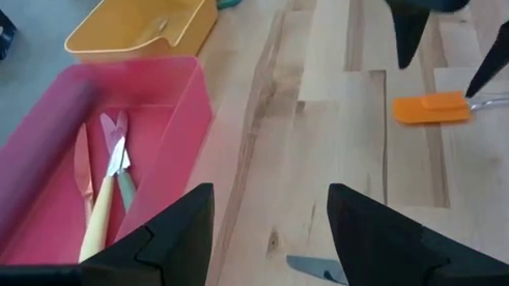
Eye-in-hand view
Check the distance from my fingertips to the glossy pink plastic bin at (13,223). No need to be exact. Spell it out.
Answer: Thirty-four centimetres.
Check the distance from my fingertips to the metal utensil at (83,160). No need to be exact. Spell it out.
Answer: Thirty-three centimetres.
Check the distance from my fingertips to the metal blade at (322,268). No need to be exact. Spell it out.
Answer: Sixteen centimetres.
